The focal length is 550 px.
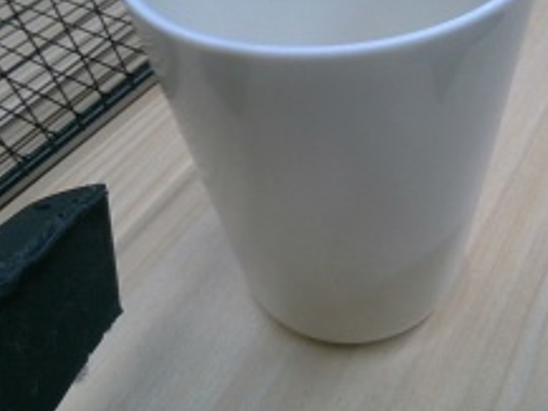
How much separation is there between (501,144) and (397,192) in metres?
0.11

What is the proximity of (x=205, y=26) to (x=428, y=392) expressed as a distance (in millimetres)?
104

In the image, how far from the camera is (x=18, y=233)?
0.244 feet

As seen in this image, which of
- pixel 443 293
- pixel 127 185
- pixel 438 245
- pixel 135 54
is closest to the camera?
pixel 438 245

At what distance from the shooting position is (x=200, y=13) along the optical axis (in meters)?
0.12

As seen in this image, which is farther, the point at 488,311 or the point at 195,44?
the point at 488,311

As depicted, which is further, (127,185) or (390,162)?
(127,185)

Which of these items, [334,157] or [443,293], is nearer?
[334,157]

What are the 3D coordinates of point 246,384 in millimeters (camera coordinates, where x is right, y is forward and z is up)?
(-7, 148, -47)

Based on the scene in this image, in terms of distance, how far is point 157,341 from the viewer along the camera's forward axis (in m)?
0.16

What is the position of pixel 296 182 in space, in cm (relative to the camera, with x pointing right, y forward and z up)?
(0.4, 9.4, 0.4)

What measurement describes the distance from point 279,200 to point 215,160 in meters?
0.01

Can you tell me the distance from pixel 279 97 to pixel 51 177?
151mm

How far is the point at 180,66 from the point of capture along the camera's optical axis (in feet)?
0.27

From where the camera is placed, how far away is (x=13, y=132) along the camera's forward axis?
0.22 meters

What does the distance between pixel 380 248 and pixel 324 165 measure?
3.0 cm

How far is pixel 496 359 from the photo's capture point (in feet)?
0.46

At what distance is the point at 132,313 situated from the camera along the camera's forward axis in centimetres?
16.6

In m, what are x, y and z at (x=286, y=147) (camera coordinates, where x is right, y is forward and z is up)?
(0.002, 0.087, 0.009)

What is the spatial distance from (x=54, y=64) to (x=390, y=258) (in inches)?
7.67

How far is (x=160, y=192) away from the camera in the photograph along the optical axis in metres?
0.19

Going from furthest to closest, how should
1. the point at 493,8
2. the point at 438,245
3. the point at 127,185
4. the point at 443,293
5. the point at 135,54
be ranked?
1. the point at 135,54
2. the point at 127,185
3. the point at 443,293
4. the point at 438,245
5. the point at 493,8

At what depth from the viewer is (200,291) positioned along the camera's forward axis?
6.58 inches
